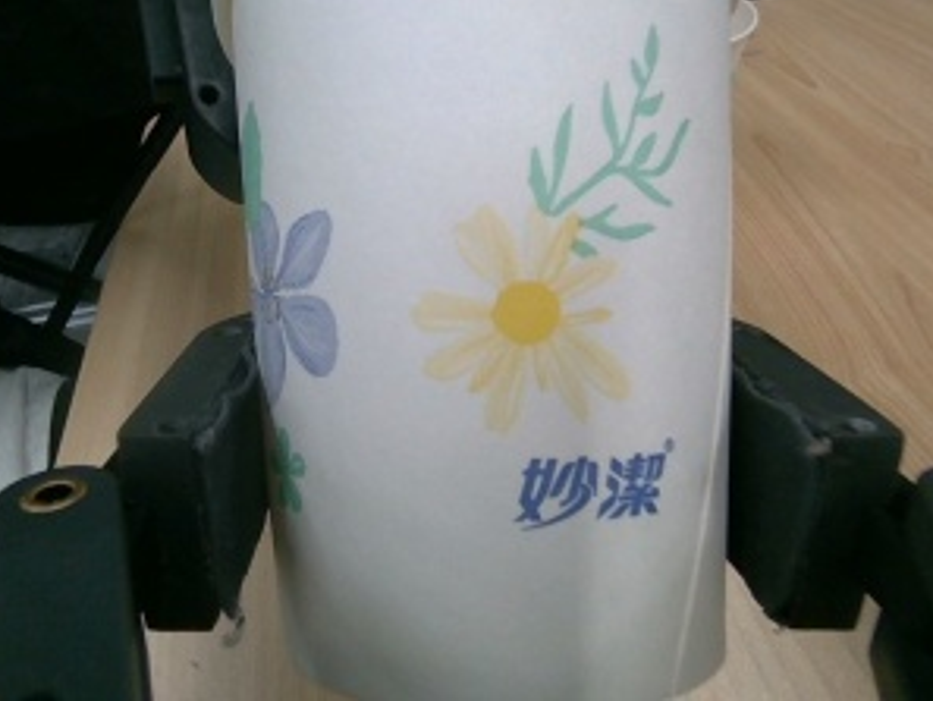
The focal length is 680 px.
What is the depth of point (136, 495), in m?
0.07
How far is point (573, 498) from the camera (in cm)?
6.8
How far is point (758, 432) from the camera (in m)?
0.07
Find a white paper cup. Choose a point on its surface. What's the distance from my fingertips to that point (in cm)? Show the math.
Where the fingertips would meet: at (473, 375), depth ≈ 11.2 cm
White paper cup: at (482, 86), depth ≈ 6.3 cm
Forward = object depth − fingertip depth = 6.3 − 11.2 = -4.9 cm
Right of the fingertips ≈ -0.3 cm
Down from the fingertips ≈ -3.0 cm
Total distance = √(forward² + right² + down²) = √((-4.9)² + (-0.3)² + (-3.0)²) = 5.8 cm
